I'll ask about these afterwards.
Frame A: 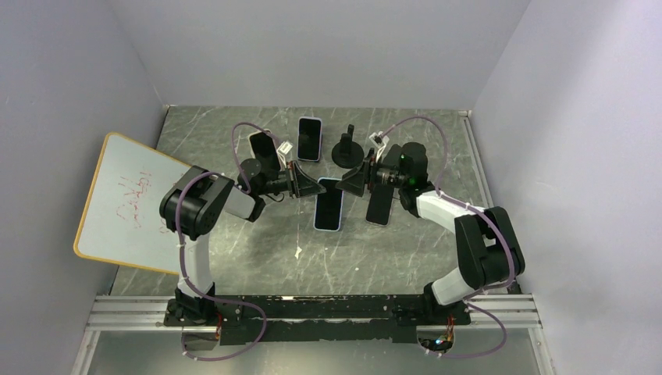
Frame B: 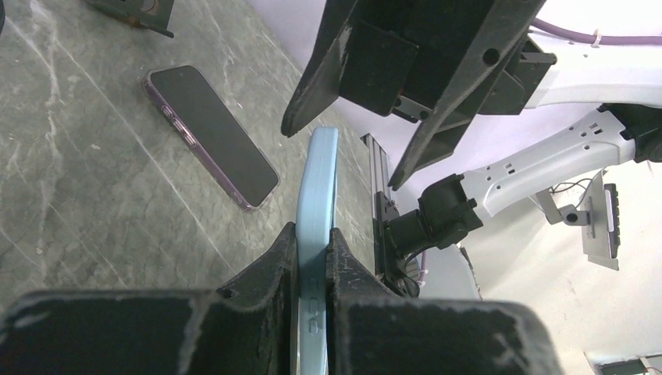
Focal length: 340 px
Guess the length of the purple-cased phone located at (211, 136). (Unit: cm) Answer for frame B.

14.6 centimeters.

